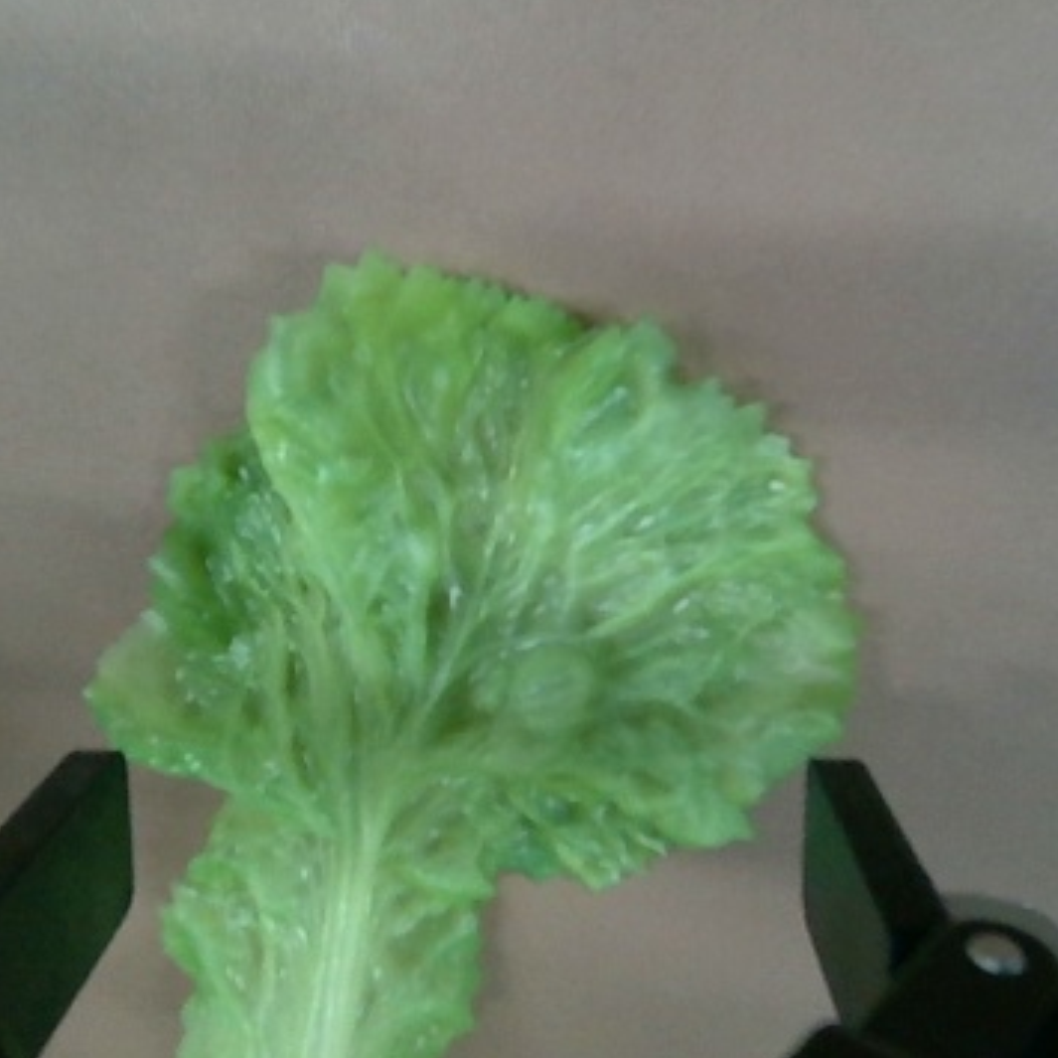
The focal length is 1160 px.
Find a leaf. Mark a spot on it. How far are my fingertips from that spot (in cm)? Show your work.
Where the fingertips would meet: at (476, 785), depth ≈ 16.4 cm
Leaf: at (490, 597), depth ≈ 18.6 cm
Forward = object depth - fingertip depth = 18.6 - 16.4 = 2.2 cm
Right of the fingertips ≈ 0.1 cm
Down from the fingertips ≈ -2.2 cm
Total distance = sqrt(forward^2 + right^2 + down^2) = sqrt(2.2^2 + 0.1^2 + (-2.2)^2) = 3.1 cm
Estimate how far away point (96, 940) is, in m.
0.140
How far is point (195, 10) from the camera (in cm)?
18.4
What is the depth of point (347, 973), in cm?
19.5
